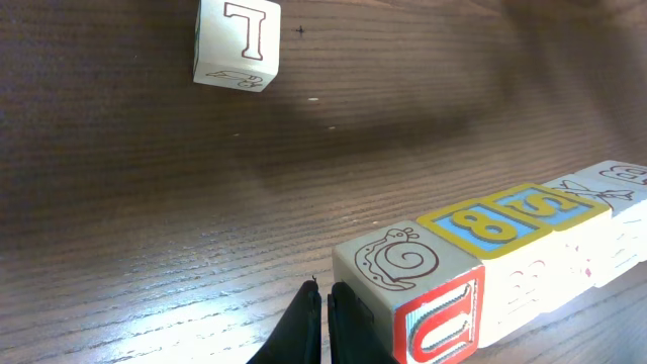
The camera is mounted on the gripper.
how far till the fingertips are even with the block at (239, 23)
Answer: Roughly 0.068 meters
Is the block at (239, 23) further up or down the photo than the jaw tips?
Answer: Up
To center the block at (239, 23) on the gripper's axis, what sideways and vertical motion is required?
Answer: 0.032 meters to the left and 0.072 meters up
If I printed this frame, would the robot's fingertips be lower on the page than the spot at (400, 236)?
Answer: Yes
